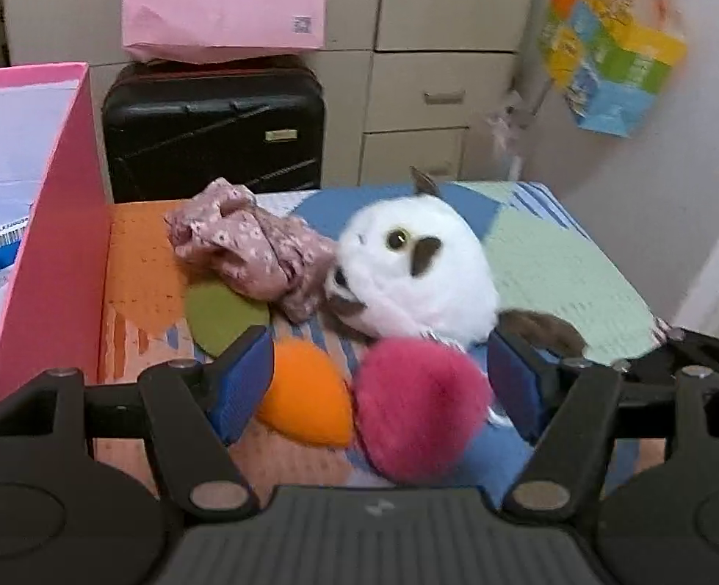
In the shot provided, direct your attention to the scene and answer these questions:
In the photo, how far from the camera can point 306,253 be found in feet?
0.773

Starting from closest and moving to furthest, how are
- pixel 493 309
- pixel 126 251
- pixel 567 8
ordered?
pixel 493 309
pixel 126 251
pixel 567 8

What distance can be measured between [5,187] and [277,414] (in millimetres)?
213

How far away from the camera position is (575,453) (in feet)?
0.236

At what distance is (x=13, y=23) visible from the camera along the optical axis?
72.6 centimetres

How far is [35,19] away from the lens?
2.417ft

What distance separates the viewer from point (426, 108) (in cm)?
112.8

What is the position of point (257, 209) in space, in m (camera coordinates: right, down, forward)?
(-0.048, -0.038, 0.251)

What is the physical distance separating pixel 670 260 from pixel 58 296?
0.846 metres

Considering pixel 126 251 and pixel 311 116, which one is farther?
pixel 311 116

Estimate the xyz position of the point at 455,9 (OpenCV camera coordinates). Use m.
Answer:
(0.192, -0.558, 0.974)

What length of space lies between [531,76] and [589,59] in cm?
37.3

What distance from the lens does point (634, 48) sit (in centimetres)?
64.7

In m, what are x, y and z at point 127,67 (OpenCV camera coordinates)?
(-0.398, -0.367, 0.811)

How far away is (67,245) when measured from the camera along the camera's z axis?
20.5 cm

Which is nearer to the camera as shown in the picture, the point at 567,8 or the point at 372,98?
the point at 567,8

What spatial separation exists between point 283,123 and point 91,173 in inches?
22.17

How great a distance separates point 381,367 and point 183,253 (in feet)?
0.312

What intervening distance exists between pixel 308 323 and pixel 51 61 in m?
0.839

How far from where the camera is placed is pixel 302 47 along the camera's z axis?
772 mm

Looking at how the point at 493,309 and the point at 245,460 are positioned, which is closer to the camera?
the point at 245,460

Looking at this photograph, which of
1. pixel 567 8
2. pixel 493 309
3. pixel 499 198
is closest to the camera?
pixel 493 309

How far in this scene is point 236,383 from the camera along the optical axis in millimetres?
121
